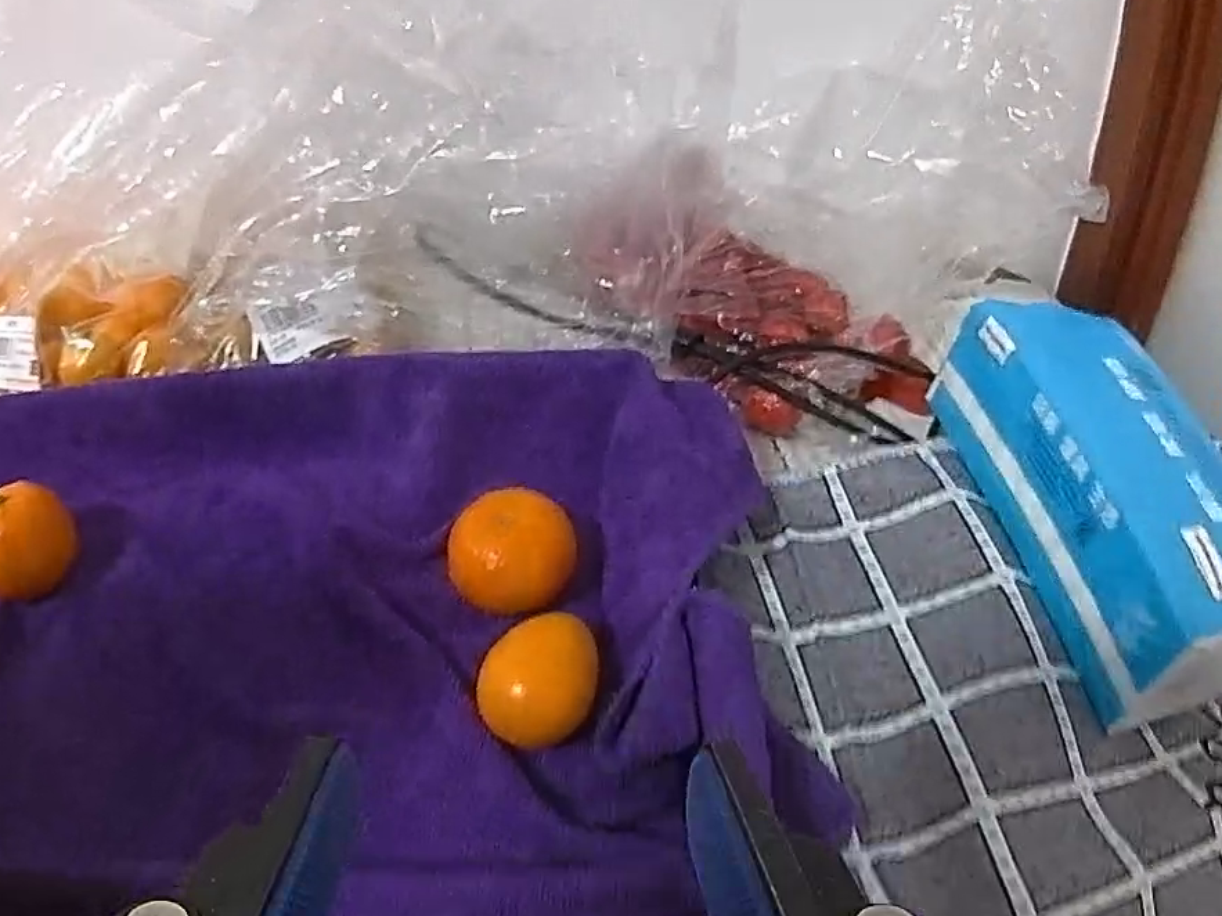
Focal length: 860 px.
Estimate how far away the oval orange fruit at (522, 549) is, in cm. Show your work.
Physical size ~ 4.0 cm
Endpoints: (446, 557), (575, 545)
Size in the image = sqrt((575 - 446)**2 + (557 - 545)**2) = 130 px
Distance = focal length * physical size / size in the image = 860 * 4.0 / 130 = 26.5 cm
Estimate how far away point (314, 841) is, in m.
0.089
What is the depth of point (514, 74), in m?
0.258
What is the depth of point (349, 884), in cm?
17.9
